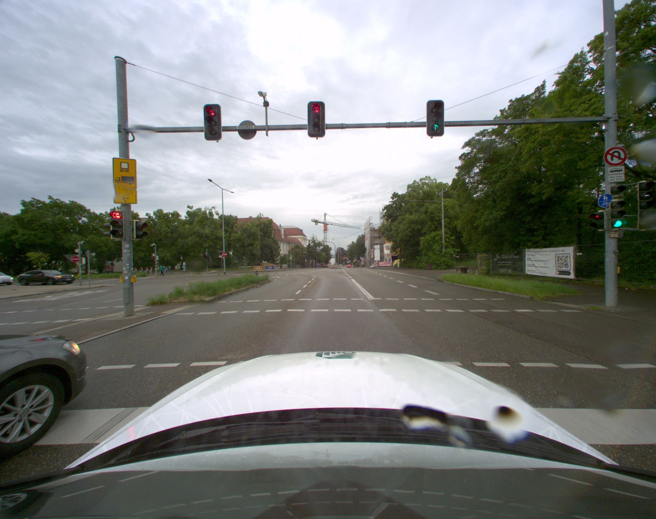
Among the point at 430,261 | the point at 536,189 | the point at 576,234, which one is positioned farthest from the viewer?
the point at 430,261

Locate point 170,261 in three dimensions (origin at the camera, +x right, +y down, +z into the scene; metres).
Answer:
(-32.36, 0.62, 48.92)

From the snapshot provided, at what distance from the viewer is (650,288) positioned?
9.86 metres

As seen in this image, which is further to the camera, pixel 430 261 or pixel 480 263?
pixel 430 261

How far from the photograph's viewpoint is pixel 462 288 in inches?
532

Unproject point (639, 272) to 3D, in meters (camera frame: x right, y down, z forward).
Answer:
(13.46, 0.60, 10.76)

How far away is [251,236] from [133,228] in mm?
24619

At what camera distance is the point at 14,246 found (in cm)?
4587

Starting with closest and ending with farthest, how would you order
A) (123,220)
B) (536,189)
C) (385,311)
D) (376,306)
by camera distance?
(385,311) < (376,306) < (536,189) < (123,220)

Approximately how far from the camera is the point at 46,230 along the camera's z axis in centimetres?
3980

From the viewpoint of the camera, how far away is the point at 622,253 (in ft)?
38.4

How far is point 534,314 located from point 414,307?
320cm

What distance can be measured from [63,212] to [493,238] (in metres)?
62.9

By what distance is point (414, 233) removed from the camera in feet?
127

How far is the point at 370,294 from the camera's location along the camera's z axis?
35.1 ft

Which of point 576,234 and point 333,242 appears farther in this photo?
point 333,242

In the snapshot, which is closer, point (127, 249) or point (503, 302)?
point (503, 302)

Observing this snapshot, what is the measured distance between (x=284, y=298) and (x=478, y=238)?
17138 millimetres

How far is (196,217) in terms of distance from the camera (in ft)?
167

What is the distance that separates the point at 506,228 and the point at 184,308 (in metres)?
19.0

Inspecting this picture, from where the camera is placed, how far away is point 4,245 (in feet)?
135

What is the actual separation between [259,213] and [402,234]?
1377 inches

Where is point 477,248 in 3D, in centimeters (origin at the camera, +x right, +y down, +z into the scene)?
(1268, -79, 2147)
